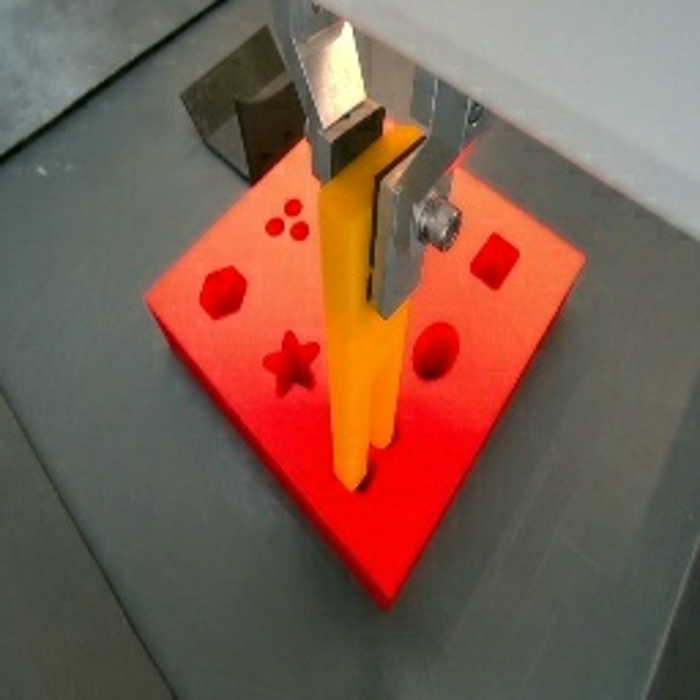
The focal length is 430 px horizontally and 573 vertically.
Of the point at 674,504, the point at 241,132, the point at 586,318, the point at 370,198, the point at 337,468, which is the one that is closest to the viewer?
the point at 370,198

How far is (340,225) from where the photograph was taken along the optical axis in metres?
0.122

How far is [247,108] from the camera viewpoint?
1.202 ft

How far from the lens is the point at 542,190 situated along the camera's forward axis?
0.402 m

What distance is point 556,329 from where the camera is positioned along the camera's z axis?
0.341 meters

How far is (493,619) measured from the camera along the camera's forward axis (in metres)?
0.262

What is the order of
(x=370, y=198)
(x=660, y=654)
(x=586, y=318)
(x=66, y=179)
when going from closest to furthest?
(x=370, y=198) < (x=660, y=654) < (x=586, y=318) < (x=66, y=179)

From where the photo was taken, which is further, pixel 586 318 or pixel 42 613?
pixel 586 318

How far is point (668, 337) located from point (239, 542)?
1.136 feet

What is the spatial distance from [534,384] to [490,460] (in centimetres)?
6.1

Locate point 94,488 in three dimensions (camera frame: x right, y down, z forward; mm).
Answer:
(-177, 73, 305)

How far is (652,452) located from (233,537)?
294 mm

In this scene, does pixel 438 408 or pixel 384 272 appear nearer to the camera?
pixel 384 272

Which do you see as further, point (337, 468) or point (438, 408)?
point (438, 408)

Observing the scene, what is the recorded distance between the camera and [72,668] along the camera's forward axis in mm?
229

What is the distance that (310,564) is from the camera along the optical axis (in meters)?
0.279

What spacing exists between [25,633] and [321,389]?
0.189m

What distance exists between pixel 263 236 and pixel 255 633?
8.13 inches

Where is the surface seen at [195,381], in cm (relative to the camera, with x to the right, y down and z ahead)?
(-11.5, 1.7, 33.5)

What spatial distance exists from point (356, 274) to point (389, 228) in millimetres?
21

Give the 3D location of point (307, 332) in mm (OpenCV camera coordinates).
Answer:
(-23, -11, 291)

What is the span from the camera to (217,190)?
41.8 cm

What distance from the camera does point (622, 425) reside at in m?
0.307
